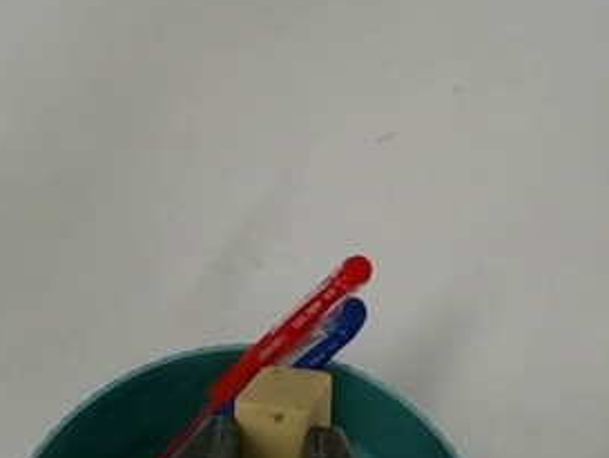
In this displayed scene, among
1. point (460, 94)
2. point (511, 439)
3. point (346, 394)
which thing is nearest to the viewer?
point (346, 394)

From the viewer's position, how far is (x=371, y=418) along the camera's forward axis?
271 mm

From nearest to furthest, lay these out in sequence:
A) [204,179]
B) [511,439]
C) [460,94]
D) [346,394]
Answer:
[346,394] → [511,439] → [204,179] → [460,94]

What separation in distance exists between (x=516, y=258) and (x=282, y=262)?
0.104m

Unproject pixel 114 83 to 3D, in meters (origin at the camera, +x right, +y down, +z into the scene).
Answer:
(-0.090, -0.067, 0.425)

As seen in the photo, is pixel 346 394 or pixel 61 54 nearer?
pixel 346 394

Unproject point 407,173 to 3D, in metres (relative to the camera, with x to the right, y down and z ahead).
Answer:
(0.047, -0.024, 0.407)

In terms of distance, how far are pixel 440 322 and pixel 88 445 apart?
16.6 centimetres

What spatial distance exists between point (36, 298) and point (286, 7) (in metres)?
0.191

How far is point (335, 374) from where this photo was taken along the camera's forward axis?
264mm

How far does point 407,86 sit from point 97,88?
0.484 ft

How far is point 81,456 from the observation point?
0.268 m

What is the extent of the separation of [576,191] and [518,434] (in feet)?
0.396

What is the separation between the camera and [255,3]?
0.451 meters

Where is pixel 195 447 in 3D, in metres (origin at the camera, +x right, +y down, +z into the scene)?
(-0.016, 0.032, 0.126)

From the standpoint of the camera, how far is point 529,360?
0.364m

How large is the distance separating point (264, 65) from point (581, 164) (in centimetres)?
15.7

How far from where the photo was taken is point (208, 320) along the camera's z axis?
1.212 feet

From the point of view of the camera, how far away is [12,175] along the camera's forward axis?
400mm

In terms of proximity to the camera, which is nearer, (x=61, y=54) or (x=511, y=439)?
(x=511, y=439)

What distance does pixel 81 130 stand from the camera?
0.412 meters

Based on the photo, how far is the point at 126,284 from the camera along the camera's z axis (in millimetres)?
376

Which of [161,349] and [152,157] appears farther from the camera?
[152,157]
